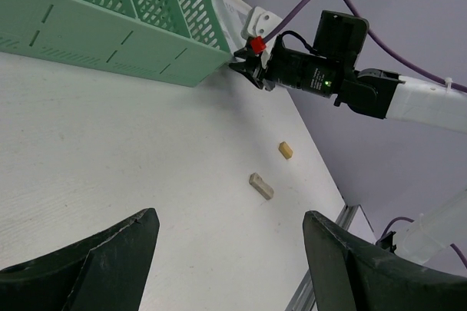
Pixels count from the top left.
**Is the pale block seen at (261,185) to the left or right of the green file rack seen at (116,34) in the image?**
Right

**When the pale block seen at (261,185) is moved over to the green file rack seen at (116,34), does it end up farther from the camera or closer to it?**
Closer

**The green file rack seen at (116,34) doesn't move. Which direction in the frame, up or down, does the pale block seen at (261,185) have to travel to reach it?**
Up

